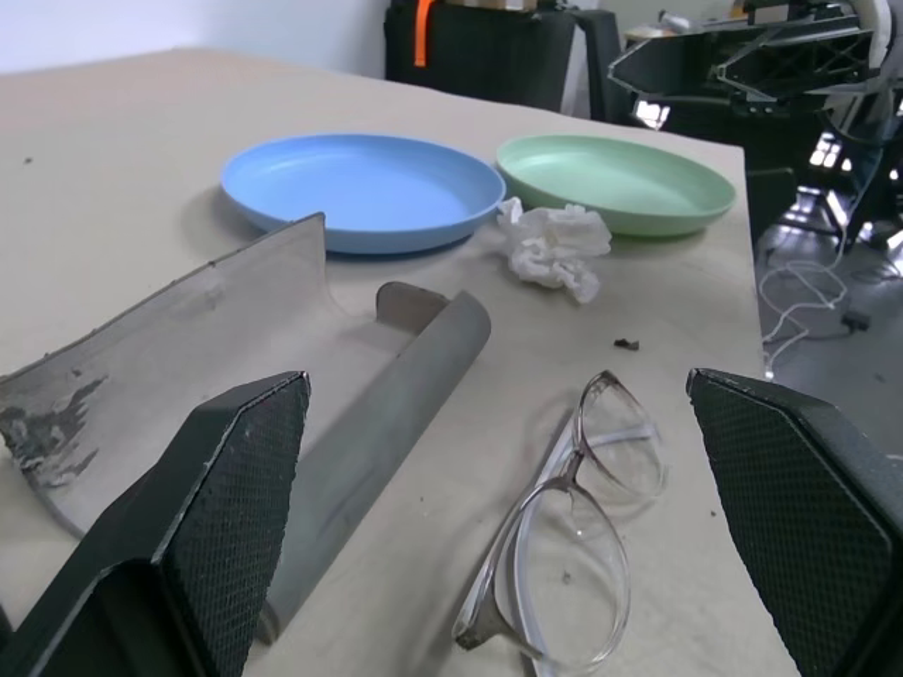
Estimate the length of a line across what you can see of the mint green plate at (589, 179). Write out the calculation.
Actual span ≈ 18.3 cm
Edges: (497, 156), (725, 213)
Apparent span = √((725 − 497)² + (213 − 156)²) = 235 px
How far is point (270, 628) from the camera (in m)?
0.143
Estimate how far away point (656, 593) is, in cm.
17.4
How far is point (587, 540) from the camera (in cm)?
18.8
